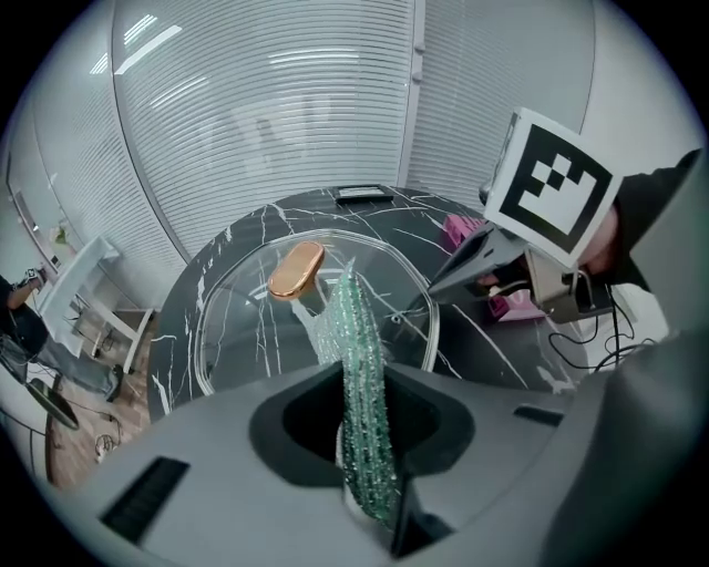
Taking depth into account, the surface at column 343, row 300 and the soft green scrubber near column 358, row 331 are 0.9 in apart.
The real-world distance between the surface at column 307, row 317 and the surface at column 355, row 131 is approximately 22.9 in.
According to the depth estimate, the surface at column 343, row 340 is 3.9 in from the camera.
